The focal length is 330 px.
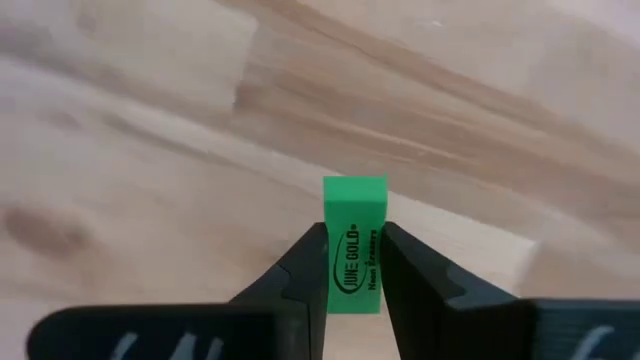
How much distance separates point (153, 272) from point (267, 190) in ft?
0.205

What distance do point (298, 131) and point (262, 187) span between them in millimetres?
27

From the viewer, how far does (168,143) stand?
127 mm

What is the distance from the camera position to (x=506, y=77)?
127 millimetres

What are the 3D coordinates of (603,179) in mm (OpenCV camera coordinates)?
(121, 0, 140)

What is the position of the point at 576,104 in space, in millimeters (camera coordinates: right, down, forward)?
(102, -31, 131)

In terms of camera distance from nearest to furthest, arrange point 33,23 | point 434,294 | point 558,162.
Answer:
point 434,294 → point 33,23 → point 558,162

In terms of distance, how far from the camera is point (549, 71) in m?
0.127

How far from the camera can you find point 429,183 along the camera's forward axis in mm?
137

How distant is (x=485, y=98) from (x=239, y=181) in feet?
0.342

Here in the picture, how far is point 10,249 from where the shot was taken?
0.134 meters

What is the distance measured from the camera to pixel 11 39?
115mm

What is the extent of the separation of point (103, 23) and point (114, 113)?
1.25 inches

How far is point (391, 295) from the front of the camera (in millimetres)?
88

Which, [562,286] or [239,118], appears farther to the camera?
[562,286]

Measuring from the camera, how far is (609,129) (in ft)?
0.441

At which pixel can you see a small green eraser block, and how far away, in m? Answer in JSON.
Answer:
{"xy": [355, 201], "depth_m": 0.096}

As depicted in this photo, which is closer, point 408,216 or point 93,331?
point 93,331
